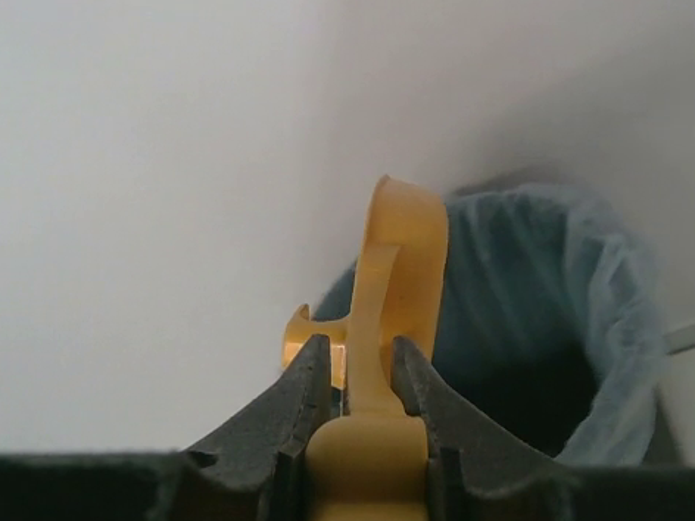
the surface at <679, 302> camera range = 20.8 inches
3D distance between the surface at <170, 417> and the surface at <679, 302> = 22.8 inches
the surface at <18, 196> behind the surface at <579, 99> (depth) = 3.2 inches
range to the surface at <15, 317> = 23.2 inches
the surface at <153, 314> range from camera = 22.6 inches
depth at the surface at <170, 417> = 27.7 inches
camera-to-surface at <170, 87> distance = 16.2 inches
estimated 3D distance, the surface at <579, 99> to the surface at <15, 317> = 22.1 inches
